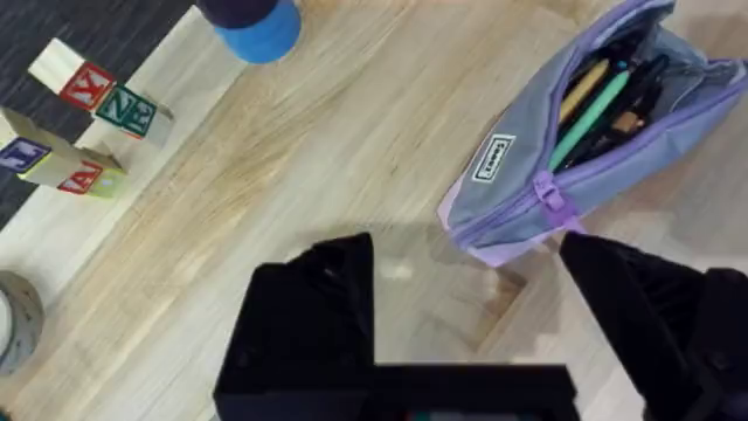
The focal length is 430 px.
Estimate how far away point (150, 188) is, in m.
0.394
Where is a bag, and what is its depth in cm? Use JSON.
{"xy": [510, 204], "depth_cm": 28.0}
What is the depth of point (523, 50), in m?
0.377
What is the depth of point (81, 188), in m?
0.360
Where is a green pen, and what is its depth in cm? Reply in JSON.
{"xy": [577, 130], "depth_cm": 31.9}
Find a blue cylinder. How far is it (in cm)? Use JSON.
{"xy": [258, 25], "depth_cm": 34.9}
